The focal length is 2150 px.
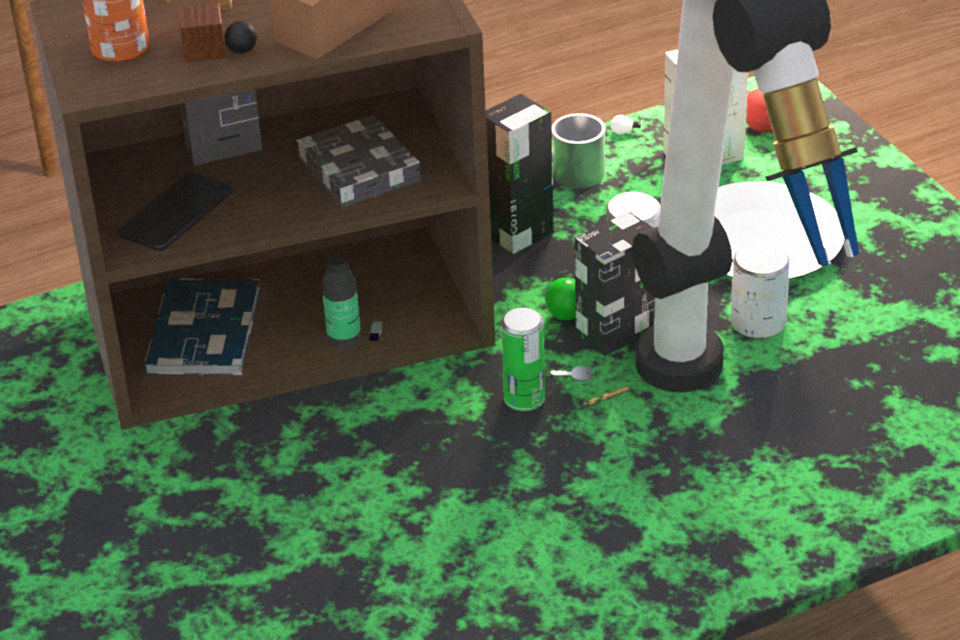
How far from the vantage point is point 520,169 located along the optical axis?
9.693ft

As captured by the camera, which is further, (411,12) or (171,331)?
(171,331)

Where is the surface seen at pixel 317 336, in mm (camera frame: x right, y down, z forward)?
(-217, 22, 2875)

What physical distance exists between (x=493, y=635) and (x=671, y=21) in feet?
8.283

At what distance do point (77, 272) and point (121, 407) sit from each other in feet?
4.594

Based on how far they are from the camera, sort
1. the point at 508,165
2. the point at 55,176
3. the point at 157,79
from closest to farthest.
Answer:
the point at 157,79
the point at 508,165
the point at 55,176

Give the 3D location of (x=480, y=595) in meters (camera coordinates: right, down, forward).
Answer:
(0.001, 0.321, 2.513)

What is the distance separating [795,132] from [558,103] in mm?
2198

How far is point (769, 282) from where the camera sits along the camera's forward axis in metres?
2.801

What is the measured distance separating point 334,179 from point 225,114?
7.03 inches

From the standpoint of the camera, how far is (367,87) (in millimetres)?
2892

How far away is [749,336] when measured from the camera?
2.860 meters

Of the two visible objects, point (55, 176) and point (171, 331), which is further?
point (55, 176)

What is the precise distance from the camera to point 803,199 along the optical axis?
7.684ft

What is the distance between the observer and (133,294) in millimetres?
2962

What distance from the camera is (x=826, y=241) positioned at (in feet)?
9.863

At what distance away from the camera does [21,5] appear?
4110 millimetres
